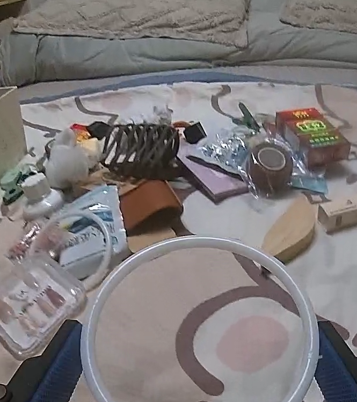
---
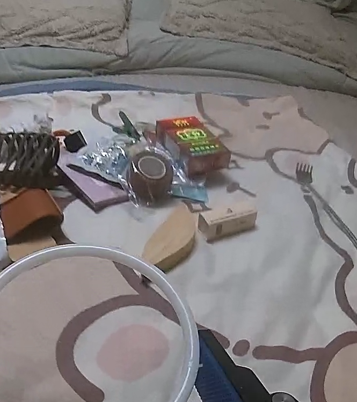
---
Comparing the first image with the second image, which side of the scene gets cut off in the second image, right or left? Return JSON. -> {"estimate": "left"}
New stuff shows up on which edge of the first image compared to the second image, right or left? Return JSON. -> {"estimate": "left"}
